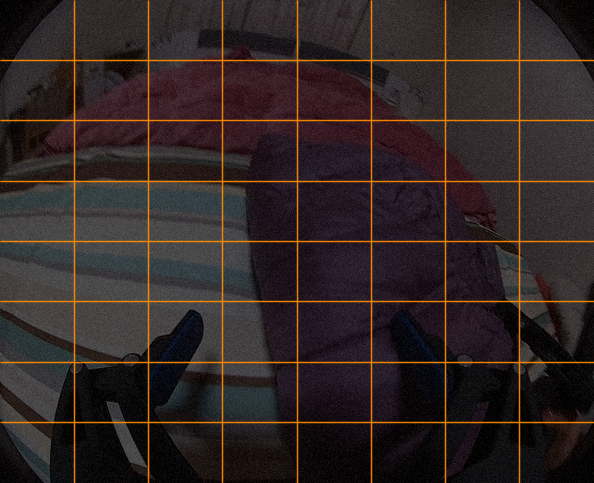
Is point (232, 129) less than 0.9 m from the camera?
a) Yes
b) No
a
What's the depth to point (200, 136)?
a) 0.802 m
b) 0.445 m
b
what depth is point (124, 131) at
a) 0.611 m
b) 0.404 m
b
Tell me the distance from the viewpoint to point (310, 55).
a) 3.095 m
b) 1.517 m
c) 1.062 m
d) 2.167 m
b
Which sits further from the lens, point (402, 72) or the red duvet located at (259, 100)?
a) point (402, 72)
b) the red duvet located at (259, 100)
a
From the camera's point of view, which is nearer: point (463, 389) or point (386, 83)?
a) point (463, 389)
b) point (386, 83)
a
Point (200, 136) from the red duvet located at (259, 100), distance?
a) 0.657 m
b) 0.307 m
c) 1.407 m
b
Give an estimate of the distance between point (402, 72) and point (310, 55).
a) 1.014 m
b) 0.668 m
a
